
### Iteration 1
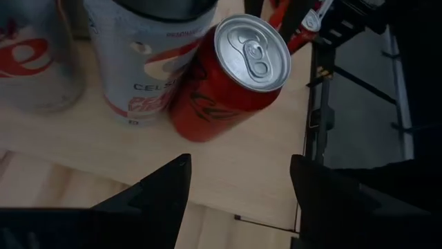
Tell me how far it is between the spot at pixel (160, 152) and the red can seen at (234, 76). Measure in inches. It comes to 5.0 inches.
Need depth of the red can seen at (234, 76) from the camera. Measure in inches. That's 4.8 inches.
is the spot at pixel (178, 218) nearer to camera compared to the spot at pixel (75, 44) yes
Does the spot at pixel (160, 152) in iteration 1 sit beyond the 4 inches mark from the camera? yes
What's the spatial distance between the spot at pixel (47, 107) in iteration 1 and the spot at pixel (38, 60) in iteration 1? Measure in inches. The distance is about 2.2 inches.

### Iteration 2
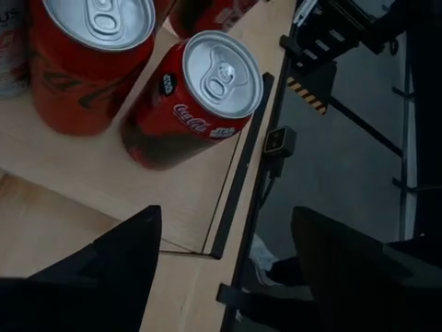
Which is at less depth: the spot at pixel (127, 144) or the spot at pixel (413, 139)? Closer: the spot at pixel (127, 144)
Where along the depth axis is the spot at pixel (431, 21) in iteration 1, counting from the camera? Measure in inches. About 87.5 inches.
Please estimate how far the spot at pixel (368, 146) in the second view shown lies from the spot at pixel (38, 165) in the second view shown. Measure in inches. Around 92.2 inches, point to point.
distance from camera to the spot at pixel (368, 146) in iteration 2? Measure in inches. Around 87.6 inches.
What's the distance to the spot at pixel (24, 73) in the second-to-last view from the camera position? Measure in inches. It's roughly 4.8 inches from the lens.
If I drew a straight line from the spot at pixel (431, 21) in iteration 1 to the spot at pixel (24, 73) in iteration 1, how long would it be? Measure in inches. Looks like 126.3 inches.
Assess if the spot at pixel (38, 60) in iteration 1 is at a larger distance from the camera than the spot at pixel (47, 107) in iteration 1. no
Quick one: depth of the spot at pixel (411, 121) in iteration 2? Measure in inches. It's roughly 102.4 inches from the lens.
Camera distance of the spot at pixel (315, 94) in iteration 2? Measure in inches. Around 78.4 inches.
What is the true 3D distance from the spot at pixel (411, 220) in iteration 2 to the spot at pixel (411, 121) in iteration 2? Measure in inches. Close to 35.2 inches.
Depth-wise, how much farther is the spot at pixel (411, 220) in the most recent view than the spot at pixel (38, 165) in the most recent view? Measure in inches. 78.7 inches, approximately.
